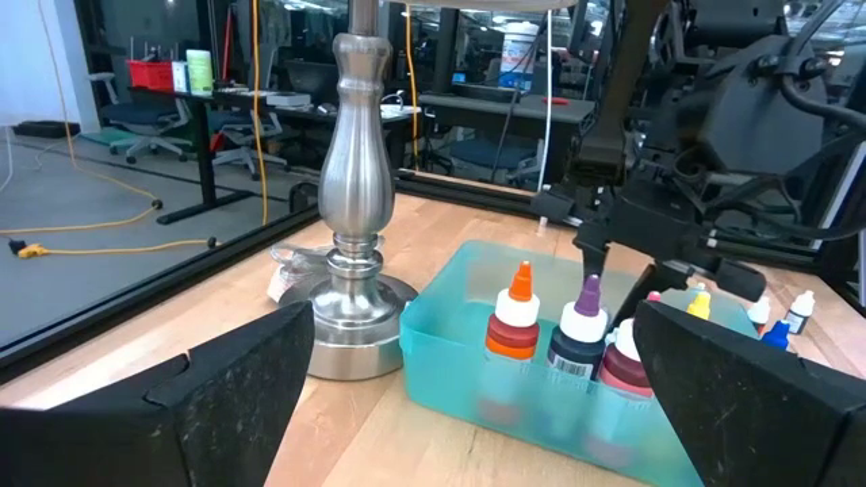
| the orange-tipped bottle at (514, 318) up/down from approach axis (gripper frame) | 9.1 cm down |
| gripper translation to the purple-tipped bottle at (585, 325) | 8.5 cm to the right / 8.7 cm down / 15.1 cm forward |
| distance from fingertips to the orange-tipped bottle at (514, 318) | 19.4 cm |
